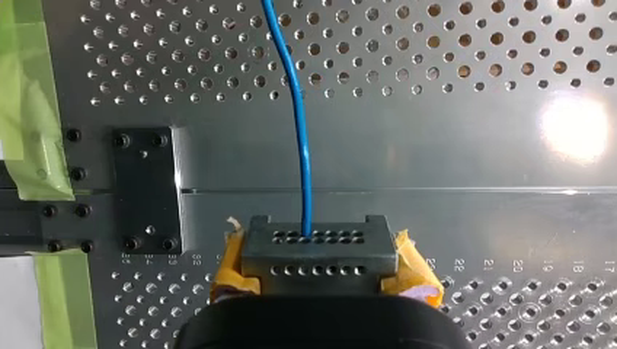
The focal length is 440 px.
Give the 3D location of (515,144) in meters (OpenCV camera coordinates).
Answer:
(0.139, -0.028, 0.297)

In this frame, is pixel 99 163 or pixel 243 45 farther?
pixel 99 163

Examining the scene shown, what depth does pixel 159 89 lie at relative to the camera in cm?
32.7

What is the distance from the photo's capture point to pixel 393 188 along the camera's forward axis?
0.315 metres

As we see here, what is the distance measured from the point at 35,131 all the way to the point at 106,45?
9.0 cm

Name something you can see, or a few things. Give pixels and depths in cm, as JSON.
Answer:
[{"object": "black screwed-down plate", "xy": [144, 189], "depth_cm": 34.0}]

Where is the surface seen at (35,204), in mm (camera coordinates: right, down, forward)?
(-230, 15, 369)

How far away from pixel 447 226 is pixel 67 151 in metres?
0.296

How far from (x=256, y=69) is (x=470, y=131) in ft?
0.509

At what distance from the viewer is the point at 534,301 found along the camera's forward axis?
1.032 ft

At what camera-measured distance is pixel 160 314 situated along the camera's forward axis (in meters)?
0.361

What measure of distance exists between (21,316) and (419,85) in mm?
383

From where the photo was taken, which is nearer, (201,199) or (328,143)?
(328,143)

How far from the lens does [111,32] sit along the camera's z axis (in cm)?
32.3

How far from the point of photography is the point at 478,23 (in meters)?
0.287

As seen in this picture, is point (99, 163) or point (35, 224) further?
point (35, 224)

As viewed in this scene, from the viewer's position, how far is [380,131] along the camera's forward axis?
0.308 m

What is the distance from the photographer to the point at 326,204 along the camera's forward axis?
12.75 inches
